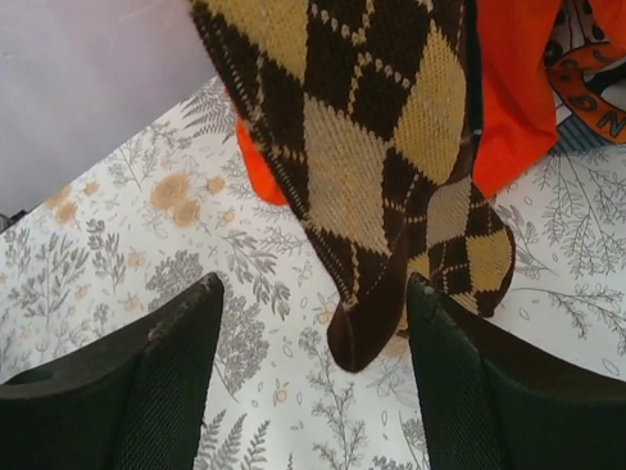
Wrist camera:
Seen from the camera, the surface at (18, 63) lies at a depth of 531 millimeters.
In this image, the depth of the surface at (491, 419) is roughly 76 millimeters.
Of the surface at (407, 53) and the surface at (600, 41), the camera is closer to the surface at (407, 53).
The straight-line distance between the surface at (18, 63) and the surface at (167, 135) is 171 millimeters.
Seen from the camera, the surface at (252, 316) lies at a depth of 403 millimeters.
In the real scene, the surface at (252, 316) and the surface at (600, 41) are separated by 310 millimeters, point to point.
